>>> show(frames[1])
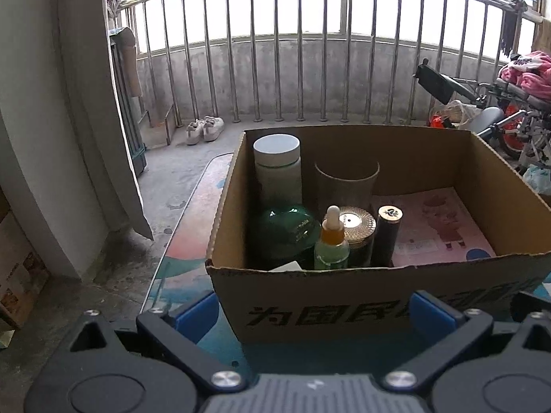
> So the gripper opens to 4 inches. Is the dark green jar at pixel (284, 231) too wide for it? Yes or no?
No.
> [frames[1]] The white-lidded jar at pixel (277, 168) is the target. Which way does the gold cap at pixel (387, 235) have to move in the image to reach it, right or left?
left
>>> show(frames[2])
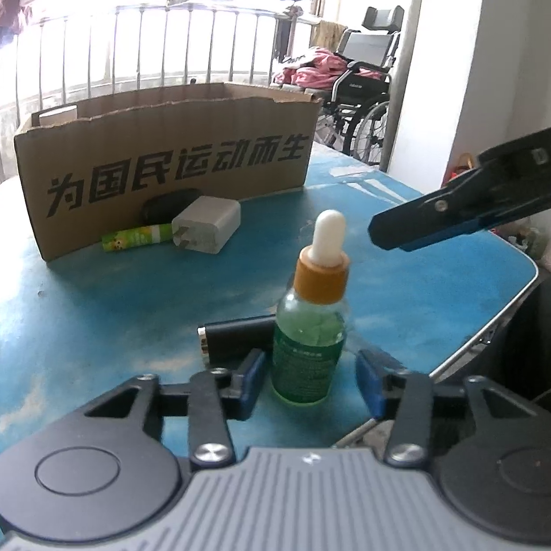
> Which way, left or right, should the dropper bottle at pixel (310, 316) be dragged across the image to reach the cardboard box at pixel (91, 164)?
left
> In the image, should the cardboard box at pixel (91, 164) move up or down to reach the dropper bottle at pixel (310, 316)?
down
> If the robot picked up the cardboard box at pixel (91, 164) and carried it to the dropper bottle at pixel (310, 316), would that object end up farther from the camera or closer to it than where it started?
closer
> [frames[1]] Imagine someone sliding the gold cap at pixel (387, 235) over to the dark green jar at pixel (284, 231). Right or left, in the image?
left
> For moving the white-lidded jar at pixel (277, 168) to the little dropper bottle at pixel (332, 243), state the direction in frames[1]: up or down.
down
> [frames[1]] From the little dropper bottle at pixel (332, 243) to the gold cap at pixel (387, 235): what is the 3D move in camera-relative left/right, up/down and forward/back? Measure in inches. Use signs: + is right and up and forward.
(2.2, 0.2, 0.8)
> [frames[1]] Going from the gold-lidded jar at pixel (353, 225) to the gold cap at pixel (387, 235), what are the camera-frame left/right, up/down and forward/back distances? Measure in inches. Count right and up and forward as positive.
(1.2, -0.4, -0.8)
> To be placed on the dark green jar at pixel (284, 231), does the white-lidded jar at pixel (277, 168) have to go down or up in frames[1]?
down
